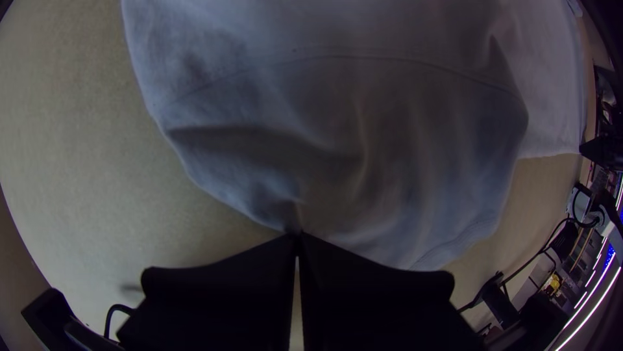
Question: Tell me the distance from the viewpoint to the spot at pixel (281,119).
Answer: 9.3 centimeters.

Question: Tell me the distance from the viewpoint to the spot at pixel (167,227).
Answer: 11.0 centimeters.

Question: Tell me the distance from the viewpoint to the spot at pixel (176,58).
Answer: 7.7 centimeters.

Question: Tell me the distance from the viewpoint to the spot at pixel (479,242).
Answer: 14.3 centimeters.

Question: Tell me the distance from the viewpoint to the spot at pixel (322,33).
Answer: 8.0 centimeters.

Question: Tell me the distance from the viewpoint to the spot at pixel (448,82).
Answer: 9.1 centimeters.

